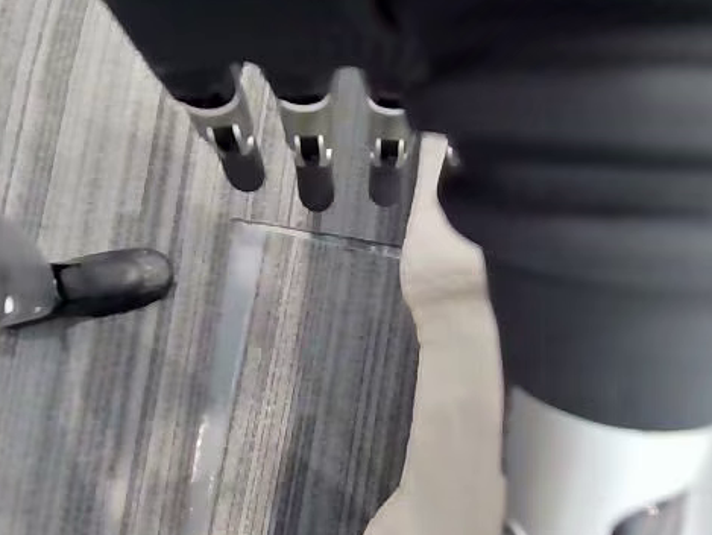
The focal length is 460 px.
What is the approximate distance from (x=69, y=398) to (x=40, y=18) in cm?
41.6

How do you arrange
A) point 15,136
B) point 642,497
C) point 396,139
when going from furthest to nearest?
1. point 15,136
2. point 396,139
3. point 642,497

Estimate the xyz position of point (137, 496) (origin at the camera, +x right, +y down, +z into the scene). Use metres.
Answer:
(-0.229, 0.239, 0.486)

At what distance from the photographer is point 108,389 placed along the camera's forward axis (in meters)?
0.491

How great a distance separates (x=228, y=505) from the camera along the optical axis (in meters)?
0.499

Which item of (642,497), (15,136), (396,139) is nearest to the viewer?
(642,497)

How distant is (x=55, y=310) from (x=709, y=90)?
558mm

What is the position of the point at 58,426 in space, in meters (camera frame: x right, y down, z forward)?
(-0.308, 0.164, 0.481)

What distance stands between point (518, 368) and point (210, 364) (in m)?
0.492

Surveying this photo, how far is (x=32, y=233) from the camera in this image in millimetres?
489

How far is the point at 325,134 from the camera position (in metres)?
0.161

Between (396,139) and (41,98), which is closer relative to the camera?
(396,139)

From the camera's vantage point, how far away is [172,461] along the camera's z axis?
49.5 cm

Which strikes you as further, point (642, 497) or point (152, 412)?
point (152, 412)

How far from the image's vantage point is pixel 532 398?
0.209 ft

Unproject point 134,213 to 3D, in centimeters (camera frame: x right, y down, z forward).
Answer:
(-24.5, -6.0, 51.1)

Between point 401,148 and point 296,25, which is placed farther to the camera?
point 401,148

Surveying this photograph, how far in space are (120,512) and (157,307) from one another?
0.214 m

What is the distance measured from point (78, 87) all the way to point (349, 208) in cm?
32.9

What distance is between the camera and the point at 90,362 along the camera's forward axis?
491 millimetres

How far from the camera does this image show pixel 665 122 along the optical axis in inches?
1.71

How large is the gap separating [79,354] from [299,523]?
0.298 meters

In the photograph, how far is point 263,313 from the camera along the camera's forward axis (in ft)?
1.727
